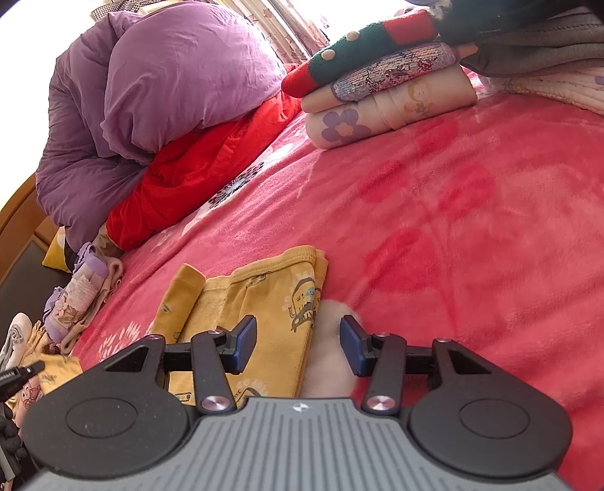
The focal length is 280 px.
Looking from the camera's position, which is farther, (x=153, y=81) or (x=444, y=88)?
(x=153, y=81)

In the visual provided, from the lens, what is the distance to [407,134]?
0.239 meters

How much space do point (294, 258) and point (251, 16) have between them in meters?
2.038

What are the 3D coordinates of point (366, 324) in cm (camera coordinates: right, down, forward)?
(3.6, 3.6, 14.1)

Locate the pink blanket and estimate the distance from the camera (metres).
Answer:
(453, 226), 0.145 metres

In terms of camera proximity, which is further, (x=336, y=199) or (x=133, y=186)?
(x=133, y=186)

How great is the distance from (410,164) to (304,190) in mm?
113

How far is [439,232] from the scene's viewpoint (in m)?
0.149

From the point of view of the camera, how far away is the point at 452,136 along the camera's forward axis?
195mm

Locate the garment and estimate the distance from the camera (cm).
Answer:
[264, 302], 18.8 cm

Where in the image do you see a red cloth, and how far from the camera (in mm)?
(188, 178), 497 mm

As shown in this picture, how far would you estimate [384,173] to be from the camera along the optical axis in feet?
0.714

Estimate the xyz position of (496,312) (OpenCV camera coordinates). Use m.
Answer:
(0.088, 0.026, 0.101)

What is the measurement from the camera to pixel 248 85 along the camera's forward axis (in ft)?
1.687

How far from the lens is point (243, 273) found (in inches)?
7.79

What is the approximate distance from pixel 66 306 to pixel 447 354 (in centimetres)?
63.1

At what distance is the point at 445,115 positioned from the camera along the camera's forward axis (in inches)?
8.91

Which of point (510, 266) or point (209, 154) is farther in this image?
point (209, 154)

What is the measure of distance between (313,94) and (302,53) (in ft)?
5.578

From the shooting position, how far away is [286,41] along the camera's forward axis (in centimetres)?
148.3

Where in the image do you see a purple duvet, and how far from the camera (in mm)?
(170, 83), 415 mm
